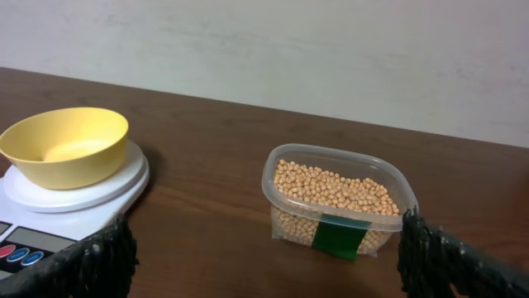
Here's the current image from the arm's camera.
Sideways direction for the pale yellow bowl at (x=65, y=145) to reach alignment with the gripper, in image terms: right.
The way the pale yellow bowl at (x=65, y=145) must go, vertically in the frame, to land at the white scale at (x=32, y=216) is down.
Compared with the white scale at (x=32, y=216), the jaws are further to the right in the image.
